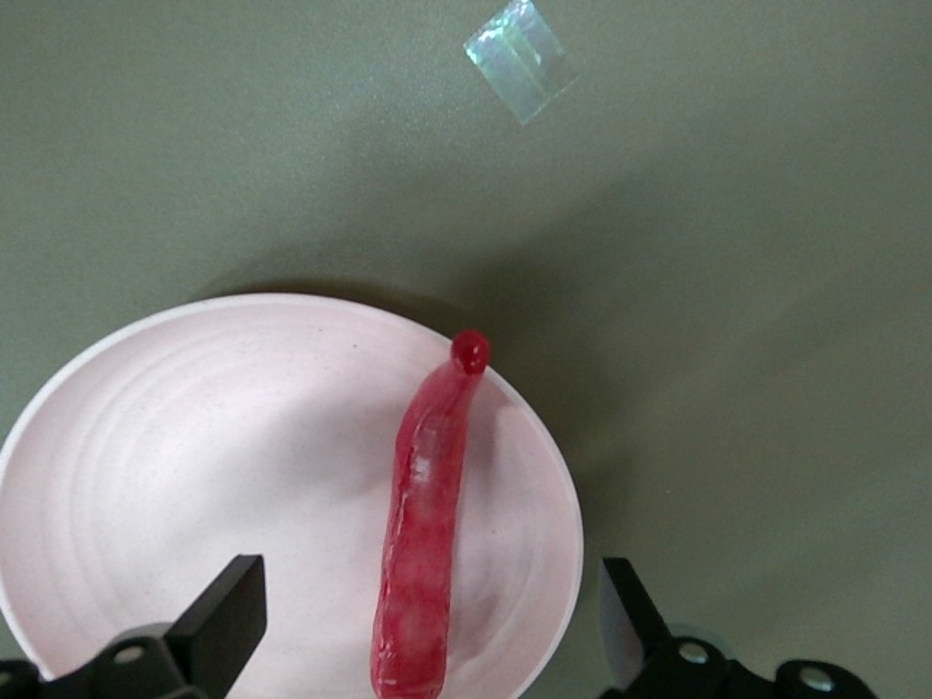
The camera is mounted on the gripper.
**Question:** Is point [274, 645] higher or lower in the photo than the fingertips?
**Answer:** Lower.

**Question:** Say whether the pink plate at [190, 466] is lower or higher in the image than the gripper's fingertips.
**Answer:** Higher.

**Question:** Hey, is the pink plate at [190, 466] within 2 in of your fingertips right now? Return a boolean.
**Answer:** False

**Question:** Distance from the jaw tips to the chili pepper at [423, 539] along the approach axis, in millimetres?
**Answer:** About 27 mm.

